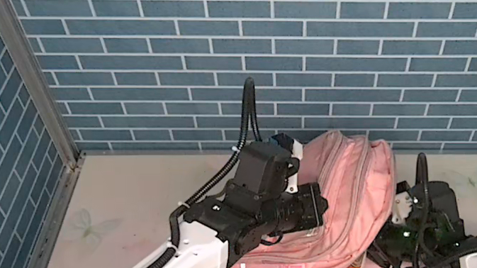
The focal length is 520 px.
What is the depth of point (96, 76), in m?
1.10
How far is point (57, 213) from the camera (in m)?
1.17
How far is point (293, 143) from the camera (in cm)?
79.4
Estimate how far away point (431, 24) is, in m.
1.01
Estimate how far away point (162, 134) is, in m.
1.24
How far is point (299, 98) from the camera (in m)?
1.16
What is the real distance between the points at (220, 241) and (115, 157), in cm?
77.9
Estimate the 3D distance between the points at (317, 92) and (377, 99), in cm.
13.6
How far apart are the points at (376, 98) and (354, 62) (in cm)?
10.8
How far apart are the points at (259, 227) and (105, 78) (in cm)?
66.0
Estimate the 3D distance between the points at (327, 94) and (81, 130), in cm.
58.5
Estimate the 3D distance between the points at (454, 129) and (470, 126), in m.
0.04
